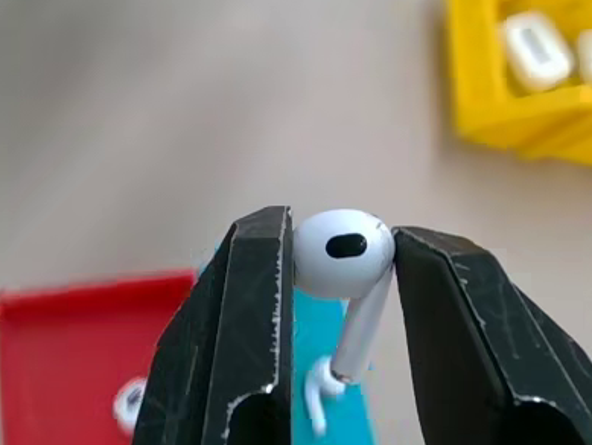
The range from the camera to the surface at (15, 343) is 22.7 cm.
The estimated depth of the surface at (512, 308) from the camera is 6.9 cm.
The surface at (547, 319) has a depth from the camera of 6.9 cm.
